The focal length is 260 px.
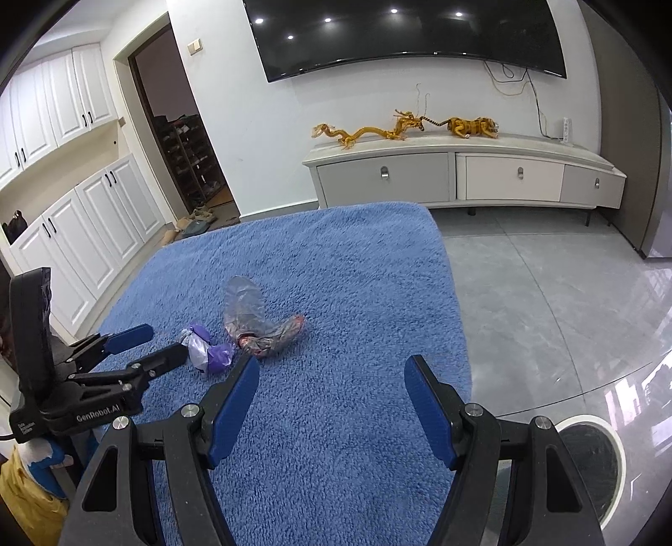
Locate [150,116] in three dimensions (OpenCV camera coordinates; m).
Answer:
(-1.668, -1.612, 1.492)

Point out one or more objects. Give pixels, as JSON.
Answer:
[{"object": "white-rimmed bin", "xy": [589, 463]}]

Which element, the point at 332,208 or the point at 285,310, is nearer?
the point at 285,310

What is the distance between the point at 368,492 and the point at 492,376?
623 millimetres

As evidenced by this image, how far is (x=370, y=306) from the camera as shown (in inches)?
9.40

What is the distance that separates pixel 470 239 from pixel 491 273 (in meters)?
0.234

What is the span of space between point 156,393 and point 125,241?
214.0cm

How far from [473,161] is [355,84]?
64.7cm

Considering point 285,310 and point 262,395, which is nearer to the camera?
point 262,395

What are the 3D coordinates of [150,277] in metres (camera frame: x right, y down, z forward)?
(-0.365, -0.031, 0.424)

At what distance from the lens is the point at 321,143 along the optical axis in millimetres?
1163

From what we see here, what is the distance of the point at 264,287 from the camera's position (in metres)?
0.299

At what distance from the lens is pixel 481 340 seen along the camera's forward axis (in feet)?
2.191

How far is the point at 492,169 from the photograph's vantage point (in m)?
0.859

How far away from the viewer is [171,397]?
210mm

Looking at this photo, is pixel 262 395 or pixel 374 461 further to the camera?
pixel 262 395

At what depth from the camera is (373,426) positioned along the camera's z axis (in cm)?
15.9

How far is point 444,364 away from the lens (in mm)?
178
